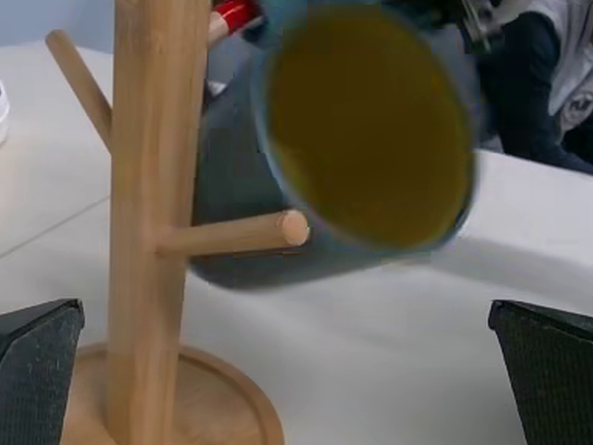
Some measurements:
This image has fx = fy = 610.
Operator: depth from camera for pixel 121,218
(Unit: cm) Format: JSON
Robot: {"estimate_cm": 19.8}
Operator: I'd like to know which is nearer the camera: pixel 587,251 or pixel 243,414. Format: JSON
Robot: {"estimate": "pixel 243,414"}
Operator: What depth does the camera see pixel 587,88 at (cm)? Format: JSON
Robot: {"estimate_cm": 113.5}
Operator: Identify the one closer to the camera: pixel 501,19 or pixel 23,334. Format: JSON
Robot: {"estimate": "pixel 23,334"}
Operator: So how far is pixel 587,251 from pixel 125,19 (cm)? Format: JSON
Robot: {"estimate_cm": 48.0}
